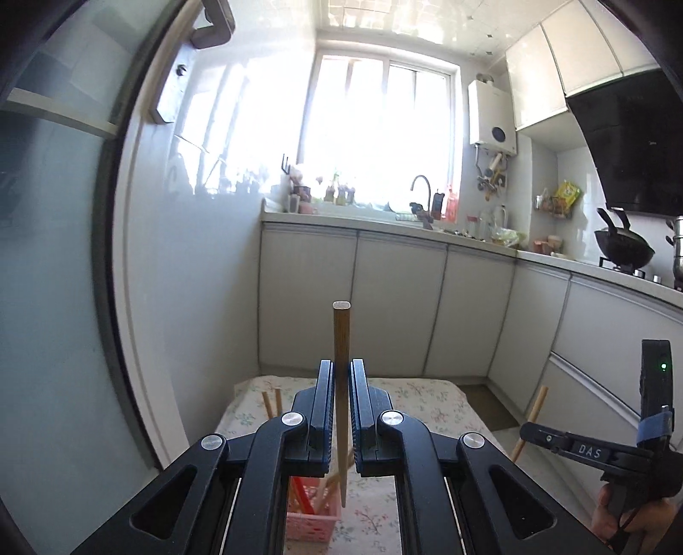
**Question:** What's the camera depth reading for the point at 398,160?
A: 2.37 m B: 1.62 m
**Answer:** B

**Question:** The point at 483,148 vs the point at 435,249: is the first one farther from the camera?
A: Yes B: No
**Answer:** A

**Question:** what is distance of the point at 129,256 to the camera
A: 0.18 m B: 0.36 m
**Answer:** A

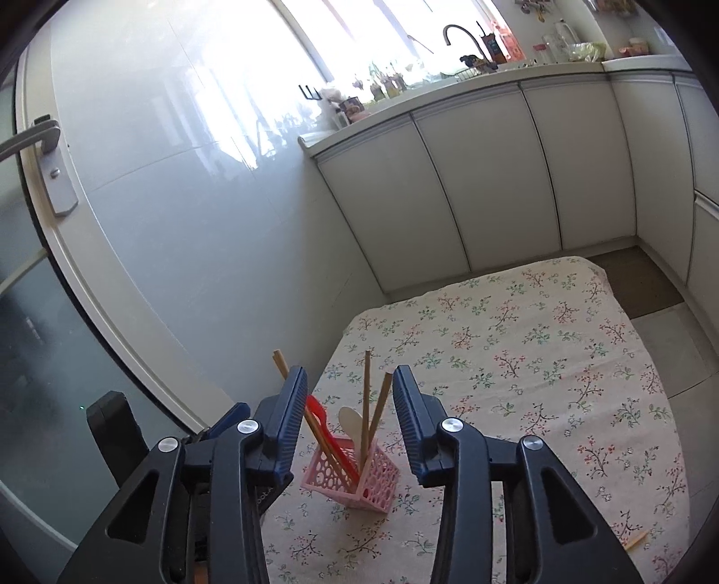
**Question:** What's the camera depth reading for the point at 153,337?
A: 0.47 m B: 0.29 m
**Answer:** B

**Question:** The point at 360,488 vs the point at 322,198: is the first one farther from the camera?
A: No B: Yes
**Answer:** A

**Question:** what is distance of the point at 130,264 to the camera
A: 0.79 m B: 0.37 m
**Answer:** B

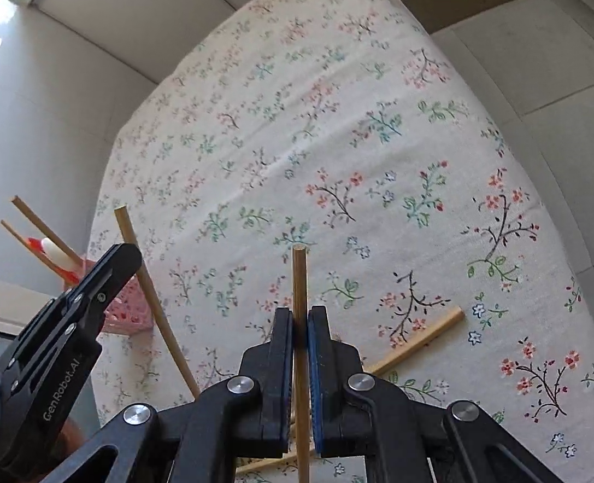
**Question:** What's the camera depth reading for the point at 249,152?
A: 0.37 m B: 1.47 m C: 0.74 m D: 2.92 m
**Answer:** A

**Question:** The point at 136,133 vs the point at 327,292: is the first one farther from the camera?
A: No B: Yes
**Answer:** B

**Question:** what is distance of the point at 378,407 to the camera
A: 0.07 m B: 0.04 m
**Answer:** A

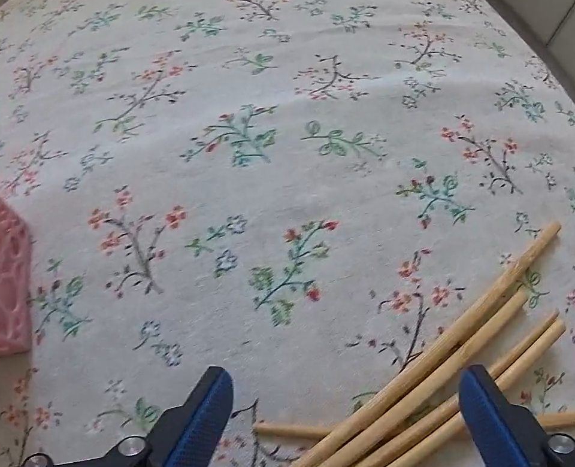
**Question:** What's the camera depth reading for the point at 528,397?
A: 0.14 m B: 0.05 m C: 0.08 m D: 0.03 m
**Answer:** A

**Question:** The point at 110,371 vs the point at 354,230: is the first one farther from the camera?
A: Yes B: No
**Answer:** B

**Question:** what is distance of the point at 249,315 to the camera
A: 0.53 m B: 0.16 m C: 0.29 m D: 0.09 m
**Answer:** B

